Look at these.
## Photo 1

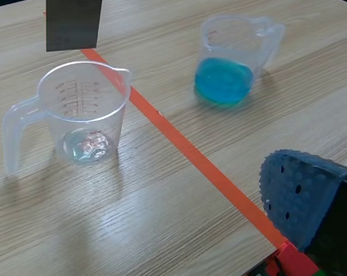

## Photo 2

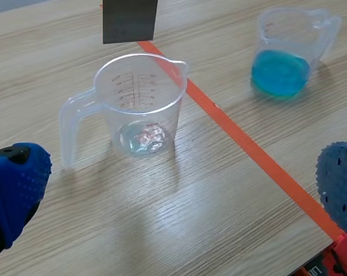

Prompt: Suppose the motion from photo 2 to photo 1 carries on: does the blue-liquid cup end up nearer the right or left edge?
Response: left

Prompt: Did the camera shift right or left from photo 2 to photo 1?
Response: right

